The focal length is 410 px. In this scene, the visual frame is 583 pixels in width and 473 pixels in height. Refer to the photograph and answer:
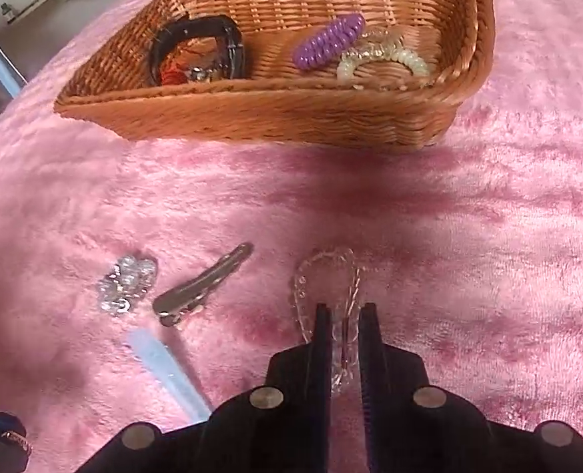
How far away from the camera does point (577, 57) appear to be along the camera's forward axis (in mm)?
214

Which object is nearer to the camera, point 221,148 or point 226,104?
point 226,104

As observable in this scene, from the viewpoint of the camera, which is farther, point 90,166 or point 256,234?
point 90,166

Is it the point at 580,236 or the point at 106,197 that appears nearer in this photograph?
the point at 580,236

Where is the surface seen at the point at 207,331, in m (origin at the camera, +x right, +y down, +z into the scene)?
(-0.038, 0.042, 0.179)

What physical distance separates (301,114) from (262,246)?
6.7 centimetres

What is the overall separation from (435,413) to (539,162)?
0.524 ft

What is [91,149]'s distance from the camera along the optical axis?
0.307 m

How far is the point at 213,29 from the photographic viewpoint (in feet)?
0.799

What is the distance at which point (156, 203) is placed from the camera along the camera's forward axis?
241mm

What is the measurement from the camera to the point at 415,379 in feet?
0.283

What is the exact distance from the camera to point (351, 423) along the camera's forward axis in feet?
0.453

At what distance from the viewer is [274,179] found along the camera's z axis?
22.3 cm

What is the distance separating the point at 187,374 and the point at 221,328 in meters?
0.026

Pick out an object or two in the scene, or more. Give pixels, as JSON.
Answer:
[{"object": "dark bangle", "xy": [197, 50]}, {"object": "clear bead bracelet", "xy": [327, 287]}]

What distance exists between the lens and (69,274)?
0.228 meters

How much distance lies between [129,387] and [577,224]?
0.218m

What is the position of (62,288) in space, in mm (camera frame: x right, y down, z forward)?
(-141, 33, 222)
